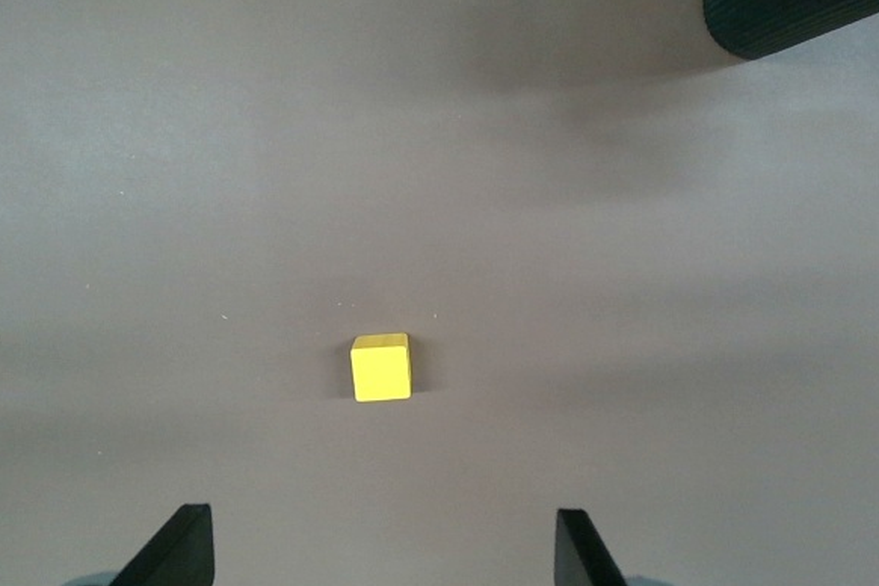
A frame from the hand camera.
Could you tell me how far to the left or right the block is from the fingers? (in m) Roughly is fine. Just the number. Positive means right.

-0.03

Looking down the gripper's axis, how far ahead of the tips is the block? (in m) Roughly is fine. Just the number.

0.35

